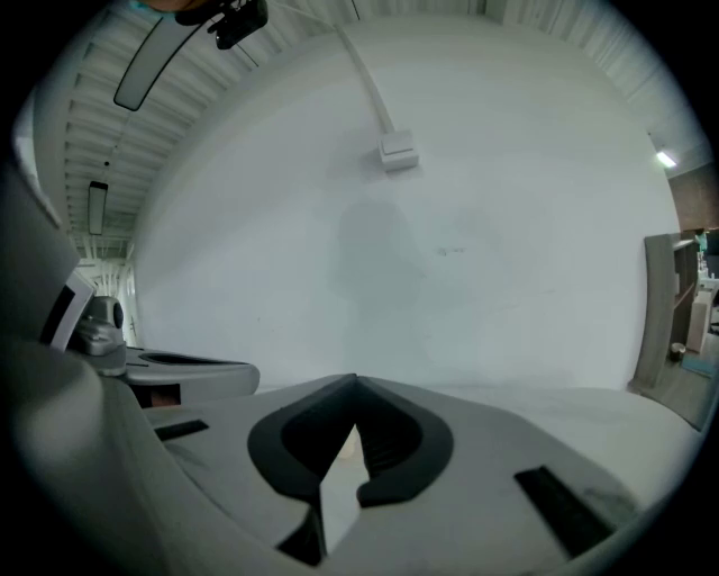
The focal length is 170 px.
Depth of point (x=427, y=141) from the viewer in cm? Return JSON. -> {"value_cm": 32.5}
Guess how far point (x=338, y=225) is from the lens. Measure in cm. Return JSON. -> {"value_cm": 40.4}
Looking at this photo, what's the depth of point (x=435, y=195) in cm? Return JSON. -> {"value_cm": 33.6}
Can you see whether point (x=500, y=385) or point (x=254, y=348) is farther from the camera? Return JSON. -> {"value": "point (x=254, y=348)"}
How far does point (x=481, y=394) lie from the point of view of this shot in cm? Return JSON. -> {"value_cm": 28.2}
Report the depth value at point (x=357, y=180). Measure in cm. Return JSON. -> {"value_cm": 38.2}
